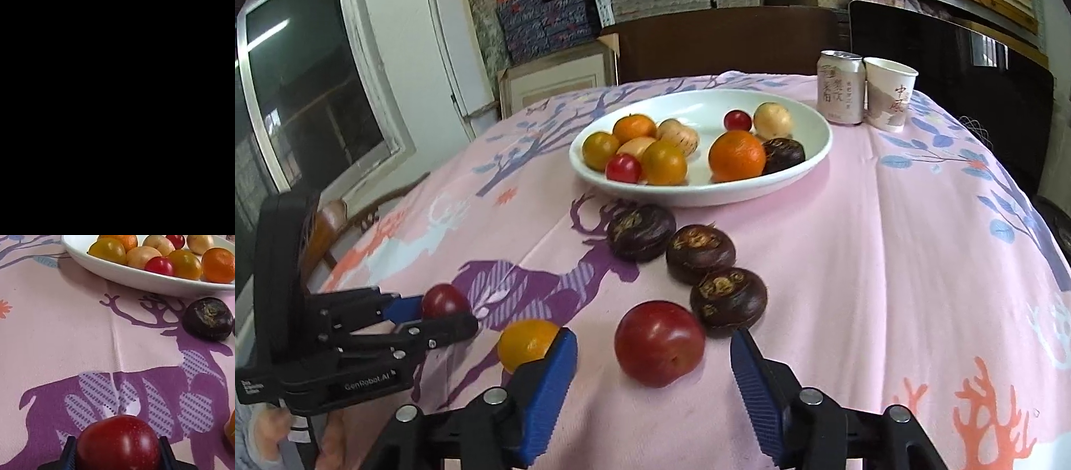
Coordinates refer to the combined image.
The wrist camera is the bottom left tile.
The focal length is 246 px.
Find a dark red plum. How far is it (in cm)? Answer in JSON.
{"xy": [118, 458], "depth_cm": 9.4}
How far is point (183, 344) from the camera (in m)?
0.19
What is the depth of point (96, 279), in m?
0.24
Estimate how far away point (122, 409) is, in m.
0.15
